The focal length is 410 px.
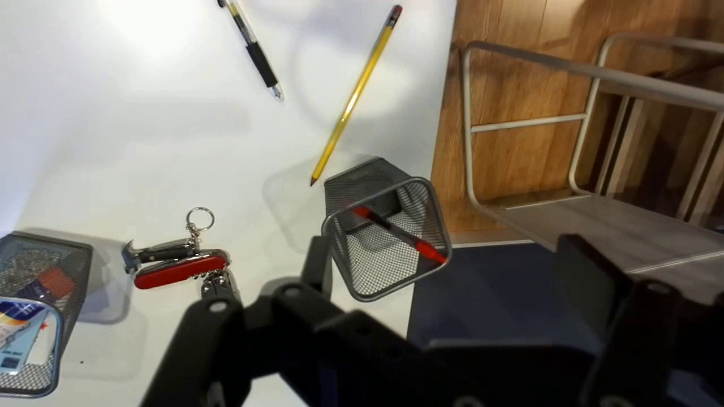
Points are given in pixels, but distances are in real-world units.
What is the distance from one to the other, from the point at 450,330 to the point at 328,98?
0.778 meters

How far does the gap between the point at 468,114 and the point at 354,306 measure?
87.6 centimetres

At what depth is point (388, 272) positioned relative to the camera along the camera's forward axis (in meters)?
0.379

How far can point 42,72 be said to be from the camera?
340 mm

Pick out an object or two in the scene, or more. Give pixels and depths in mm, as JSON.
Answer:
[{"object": "whole pencil", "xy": [357, 96], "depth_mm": 401}, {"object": "red-and-dark pen", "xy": [399, 233], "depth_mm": 375}, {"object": "basket", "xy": [379, 249], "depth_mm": 411}]

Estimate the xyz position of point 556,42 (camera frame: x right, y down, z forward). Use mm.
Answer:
(552, -472, 1196)

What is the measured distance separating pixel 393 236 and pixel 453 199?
1013 millimetres

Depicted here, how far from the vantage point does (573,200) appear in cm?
129.7

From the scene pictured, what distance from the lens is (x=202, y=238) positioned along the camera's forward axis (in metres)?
0.430

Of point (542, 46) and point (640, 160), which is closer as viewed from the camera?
point (542, 46)

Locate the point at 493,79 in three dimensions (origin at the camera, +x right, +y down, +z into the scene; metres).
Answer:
(0.375, -0.370, 1.214)

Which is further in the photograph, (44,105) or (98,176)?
(98,176)

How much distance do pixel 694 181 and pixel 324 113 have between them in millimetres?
1234

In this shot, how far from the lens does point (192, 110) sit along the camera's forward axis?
14.86 inches

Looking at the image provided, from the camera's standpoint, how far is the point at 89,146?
1.216ft

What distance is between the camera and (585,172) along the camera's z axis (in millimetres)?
1382

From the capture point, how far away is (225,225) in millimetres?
431

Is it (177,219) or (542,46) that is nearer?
(177,219)
